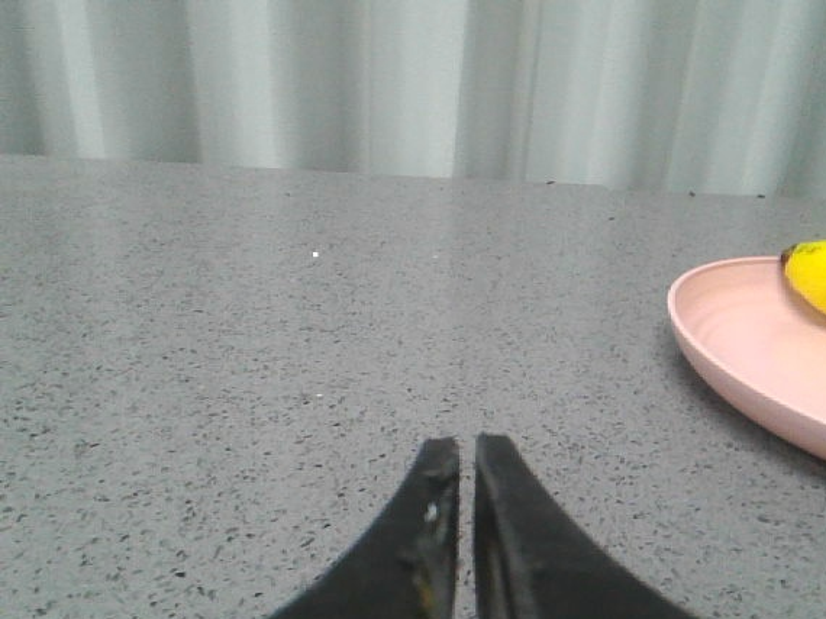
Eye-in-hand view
what's the forward distance to the plate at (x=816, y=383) from the fingertips along the gripper's axis
Close to 0.191 meters.
Should the TCP slide left or right to align with the plate?
Right.
